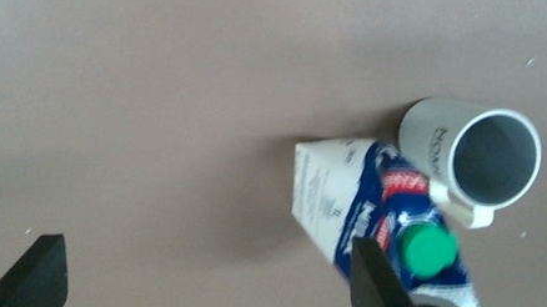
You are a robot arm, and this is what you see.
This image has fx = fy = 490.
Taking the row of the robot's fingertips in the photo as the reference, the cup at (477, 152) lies above it.
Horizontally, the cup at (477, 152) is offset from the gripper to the right.
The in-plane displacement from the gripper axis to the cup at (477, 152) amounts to 238 mm right and 31 mm down.
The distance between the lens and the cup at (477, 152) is 460 mm.
